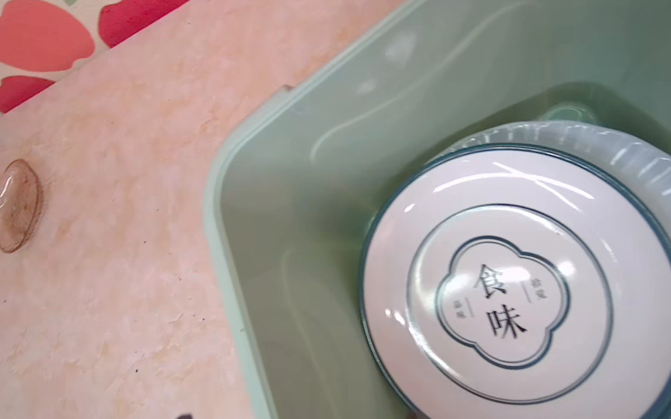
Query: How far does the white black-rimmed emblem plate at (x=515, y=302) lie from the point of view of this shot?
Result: 25.6 cm
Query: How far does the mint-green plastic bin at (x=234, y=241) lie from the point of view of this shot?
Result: 20.2 cm
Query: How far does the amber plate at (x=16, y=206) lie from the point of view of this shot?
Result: 63.6 cm
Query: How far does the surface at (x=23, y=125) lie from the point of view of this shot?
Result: 66.2 cm
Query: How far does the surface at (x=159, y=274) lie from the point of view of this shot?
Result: 47.0 cm
